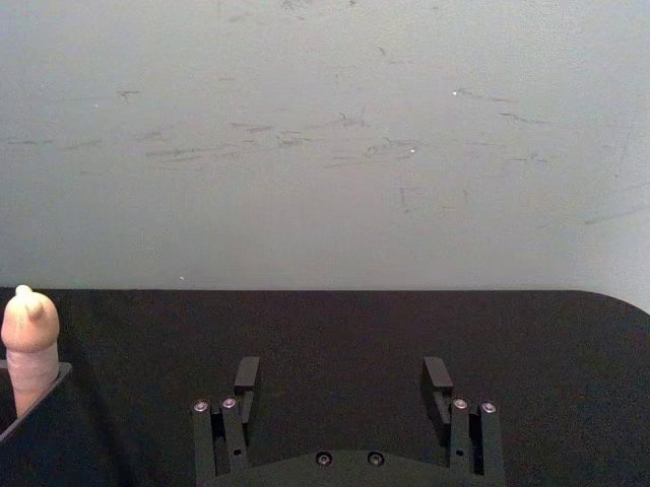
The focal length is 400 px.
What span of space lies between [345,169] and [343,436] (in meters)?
0.24

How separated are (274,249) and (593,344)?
0.33 meters

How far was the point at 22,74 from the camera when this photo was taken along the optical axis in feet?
1.27

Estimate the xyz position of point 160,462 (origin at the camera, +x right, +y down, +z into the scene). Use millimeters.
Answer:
(-114, 154, 280)

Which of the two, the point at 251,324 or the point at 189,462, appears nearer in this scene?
the point at 189,462

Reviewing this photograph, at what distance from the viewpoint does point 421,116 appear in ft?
1.22

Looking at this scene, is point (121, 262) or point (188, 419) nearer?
point (188, 419)

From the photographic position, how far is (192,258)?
454mm

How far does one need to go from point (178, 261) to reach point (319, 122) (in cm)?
22.5

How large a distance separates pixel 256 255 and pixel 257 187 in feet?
0.26

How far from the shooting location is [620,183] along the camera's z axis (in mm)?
382

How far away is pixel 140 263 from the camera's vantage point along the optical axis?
46.3 cm

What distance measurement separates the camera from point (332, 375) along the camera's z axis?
0.34 meters

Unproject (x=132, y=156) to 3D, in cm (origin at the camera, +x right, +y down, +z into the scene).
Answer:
(-19.7, -9.0, 41.1)

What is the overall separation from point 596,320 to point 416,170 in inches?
9.27

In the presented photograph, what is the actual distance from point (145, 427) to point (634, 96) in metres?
0.49

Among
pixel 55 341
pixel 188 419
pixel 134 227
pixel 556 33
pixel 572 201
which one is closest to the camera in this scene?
pixel 55 341

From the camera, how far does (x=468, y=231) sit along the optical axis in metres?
0.42

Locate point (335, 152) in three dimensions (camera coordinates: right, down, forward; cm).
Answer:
(1.3, -8.9, 39.2)

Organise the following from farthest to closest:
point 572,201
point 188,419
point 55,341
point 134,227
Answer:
point 134,227 → point 572,201 → point 188,419 → point 55,341

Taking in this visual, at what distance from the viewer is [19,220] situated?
1.489 ft

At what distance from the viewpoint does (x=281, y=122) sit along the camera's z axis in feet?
1.26
